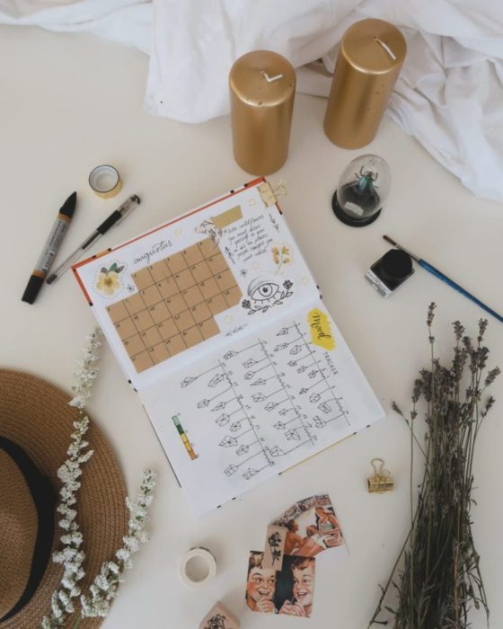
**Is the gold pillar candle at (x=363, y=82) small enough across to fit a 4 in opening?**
Yes

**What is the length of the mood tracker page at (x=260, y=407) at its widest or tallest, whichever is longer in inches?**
Roughly 8.4 in

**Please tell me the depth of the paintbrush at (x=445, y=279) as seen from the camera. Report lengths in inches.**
Roughly 33.9 in

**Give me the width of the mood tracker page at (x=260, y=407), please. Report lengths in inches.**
Roughly 5.3 in

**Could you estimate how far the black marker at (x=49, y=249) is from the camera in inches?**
Roughly 34.1 in

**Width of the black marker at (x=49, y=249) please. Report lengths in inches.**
Roughly 0.6 in

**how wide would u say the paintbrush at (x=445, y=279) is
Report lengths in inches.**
Roughly 0.3 in

